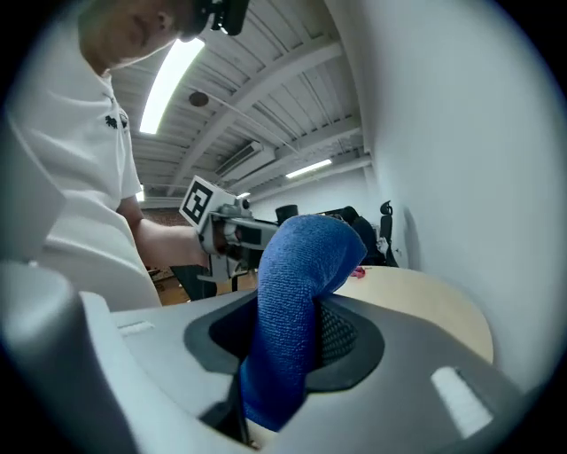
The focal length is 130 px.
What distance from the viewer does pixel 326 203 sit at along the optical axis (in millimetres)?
4328

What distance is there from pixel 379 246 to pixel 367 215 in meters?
2.806

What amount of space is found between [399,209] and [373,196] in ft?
6.803

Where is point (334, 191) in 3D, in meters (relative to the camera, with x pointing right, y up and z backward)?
(1.613, 1.052, -4.140)

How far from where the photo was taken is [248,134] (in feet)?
7.384

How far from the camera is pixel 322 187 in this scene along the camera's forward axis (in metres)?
4.303

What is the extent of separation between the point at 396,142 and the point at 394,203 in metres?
1.013

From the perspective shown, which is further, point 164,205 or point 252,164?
point 164,205

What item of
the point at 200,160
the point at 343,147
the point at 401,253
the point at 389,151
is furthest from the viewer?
the point at 343,147

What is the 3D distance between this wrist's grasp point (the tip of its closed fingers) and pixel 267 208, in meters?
5.495

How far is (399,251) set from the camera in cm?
171.8

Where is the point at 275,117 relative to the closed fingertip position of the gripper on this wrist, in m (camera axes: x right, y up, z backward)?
(-0.159, 1.900, -1.850)

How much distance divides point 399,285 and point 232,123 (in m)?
2.833

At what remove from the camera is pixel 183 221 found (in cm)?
458.4

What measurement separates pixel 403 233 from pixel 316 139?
7.706 ft

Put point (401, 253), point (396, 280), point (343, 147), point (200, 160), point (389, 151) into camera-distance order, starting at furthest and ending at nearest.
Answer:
point (343, 147)
point (200, 160)
point (401, 253)
point (389, 151)
point (396, 280)

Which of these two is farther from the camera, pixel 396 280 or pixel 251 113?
pixel 251 113

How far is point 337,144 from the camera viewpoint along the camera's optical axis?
3.099m

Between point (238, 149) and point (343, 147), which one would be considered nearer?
point (238, 149)

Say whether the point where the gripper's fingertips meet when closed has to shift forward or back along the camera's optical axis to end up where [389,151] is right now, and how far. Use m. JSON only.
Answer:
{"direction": "forward", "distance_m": 1.178}

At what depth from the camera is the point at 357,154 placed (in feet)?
11.372

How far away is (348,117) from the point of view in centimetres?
206.5

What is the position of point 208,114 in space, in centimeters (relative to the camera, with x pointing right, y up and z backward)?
(-117.8, 169.9, -156.8)

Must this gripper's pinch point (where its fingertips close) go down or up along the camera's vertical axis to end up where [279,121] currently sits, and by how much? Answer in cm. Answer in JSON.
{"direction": "up", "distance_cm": 190.5}

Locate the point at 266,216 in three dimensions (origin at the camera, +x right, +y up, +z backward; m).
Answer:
(-0.775, 0.319, -5.584)

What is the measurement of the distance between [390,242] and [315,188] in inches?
135.72

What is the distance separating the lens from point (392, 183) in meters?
1.594
